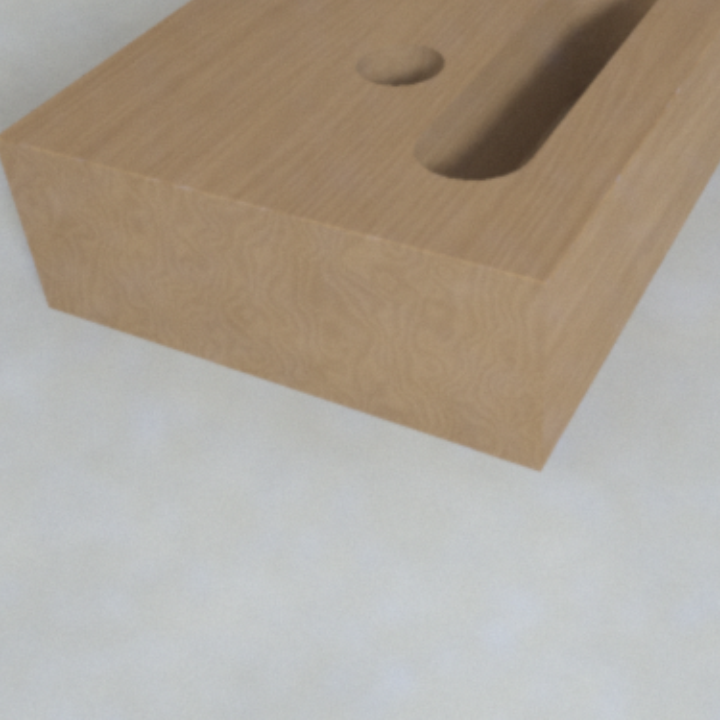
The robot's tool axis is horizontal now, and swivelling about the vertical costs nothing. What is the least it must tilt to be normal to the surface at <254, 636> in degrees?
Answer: 90
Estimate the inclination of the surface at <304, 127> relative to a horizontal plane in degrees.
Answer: 0
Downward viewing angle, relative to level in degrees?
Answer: 41
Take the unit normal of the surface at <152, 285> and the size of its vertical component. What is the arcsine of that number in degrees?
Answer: 0
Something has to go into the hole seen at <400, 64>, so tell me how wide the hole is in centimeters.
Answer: 2.6
